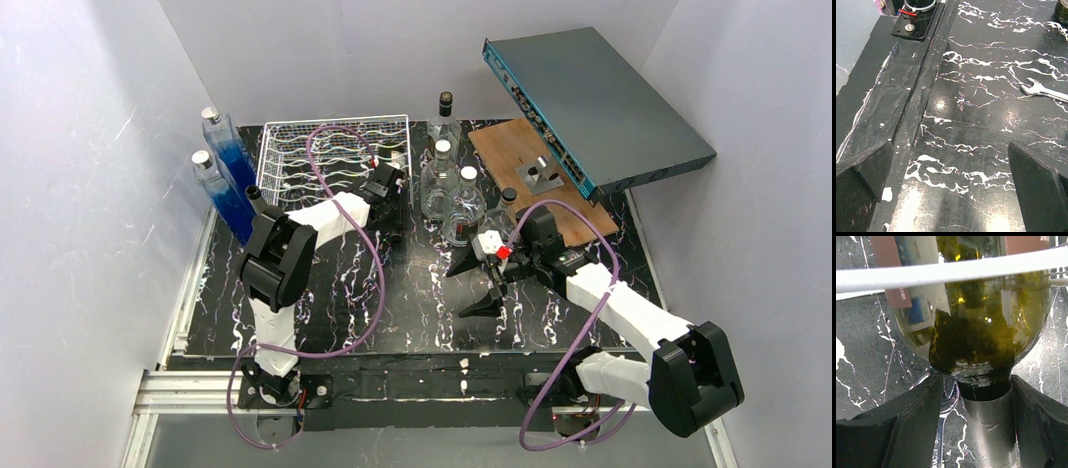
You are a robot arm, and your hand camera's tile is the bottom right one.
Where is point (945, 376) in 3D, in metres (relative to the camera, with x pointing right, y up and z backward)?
(-0.004, -0.019, -0.161)

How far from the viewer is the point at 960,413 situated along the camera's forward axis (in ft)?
0.565

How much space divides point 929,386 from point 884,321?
0.061m

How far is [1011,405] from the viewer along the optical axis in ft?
0.370

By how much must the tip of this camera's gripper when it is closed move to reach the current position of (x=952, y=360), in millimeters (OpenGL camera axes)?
(-16, 15, 58)

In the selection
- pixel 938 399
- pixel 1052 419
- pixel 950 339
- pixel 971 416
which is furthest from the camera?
pixel 938 399

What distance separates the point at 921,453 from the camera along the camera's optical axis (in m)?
0.096

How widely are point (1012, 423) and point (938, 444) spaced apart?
0.087 m

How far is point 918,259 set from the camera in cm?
7.5

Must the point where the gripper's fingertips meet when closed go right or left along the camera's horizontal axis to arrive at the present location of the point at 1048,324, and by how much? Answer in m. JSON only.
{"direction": "right", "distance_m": 0.056}

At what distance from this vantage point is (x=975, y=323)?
8.0 centimetres

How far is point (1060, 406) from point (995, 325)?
4.4 cm

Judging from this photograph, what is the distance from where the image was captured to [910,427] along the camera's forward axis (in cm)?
8.1

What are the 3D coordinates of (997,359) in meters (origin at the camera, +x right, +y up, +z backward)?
(0.020, -0.003, -0.089)

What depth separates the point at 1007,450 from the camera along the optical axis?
11.7cm

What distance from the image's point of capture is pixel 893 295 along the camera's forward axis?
0.085 metres

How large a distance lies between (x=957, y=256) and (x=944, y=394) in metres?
0.115

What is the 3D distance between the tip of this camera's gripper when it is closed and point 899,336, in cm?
6.1

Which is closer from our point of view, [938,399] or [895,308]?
[895,308]

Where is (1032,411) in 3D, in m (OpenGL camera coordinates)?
(0.032, -0.024, -0.079)

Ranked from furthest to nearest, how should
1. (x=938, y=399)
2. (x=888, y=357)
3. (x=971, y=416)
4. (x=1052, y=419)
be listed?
(x=888, y=357) > (x=938, y=399) > (x=971, y=416) > (x=1052, y=419)

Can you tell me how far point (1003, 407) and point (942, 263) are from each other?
75mm

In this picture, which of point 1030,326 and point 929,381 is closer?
point 1030,326

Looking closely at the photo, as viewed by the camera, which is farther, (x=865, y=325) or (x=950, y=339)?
(x=865, y=325)

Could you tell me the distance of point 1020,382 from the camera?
11.8 centimetres

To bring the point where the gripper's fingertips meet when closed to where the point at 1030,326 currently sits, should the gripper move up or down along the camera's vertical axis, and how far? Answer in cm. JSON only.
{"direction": "up", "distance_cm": 3.0}

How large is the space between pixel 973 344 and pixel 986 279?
1.02 inches
